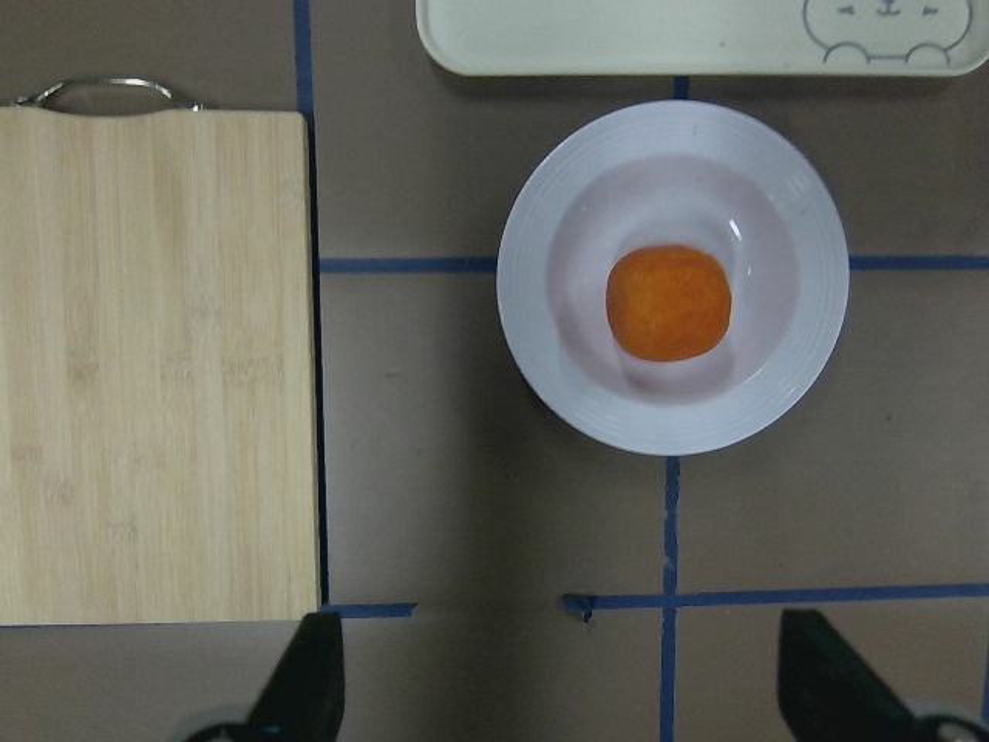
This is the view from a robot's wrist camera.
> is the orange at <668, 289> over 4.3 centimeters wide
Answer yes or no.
yes
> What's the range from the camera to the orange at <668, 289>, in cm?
Approximately 40.9 centimeters.
